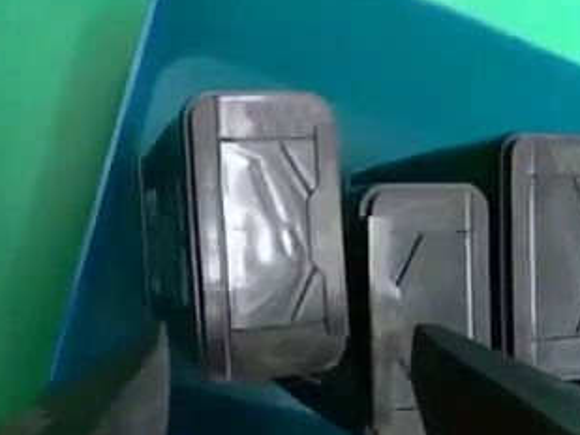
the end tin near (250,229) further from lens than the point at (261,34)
Nope

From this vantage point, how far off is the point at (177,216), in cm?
About 12.8 cm

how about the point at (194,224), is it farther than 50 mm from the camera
Yep

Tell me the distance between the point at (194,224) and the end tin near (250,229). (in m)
About 0.011 m

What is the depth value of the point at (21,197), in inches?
About 7.3 in

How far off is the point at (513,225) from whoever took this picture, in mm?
About 142 mm

